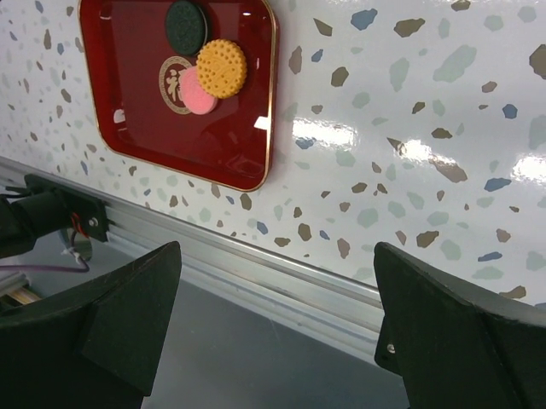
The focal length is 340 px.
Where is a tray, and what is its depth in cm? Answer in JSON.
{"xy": [136, 102], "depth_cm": 37.7}
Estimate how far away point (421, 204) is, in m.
0.264
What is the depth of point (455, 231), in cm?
25.8
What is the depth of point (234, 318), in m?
0.428
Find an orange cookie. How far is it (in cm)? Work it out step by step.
Position in the image: (221, 68)
Edge pixels: (221, 39), (221, 98)
Span in pixels = 98 - 39 = 59 px
Real span: about 4.7 cm
Depth = focal length * real span / span in pixels = 340 * 4.7 / 59 = 27.1 cm
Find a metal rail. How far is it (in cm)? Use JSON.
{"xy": [281, 277], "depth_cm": 36.4}
